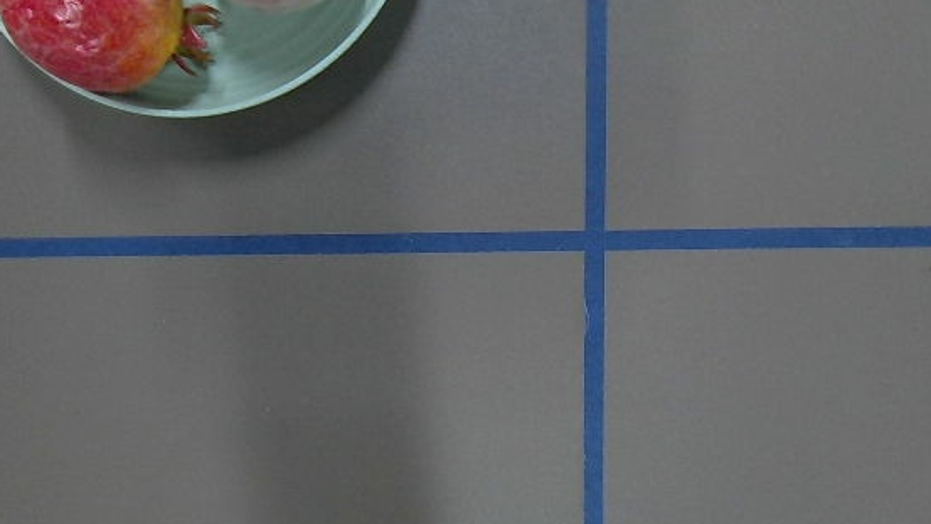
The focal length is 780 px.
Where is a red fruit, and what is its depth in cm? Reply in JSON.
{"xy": [86, 16], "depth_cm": 33.3}
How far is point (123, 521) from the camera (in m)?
0.411
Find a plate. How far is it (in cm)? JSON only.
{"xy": [243, 76], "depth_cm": 38.3}
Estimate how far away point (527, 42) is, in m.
0.389
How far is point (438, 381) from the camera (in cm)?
40.0
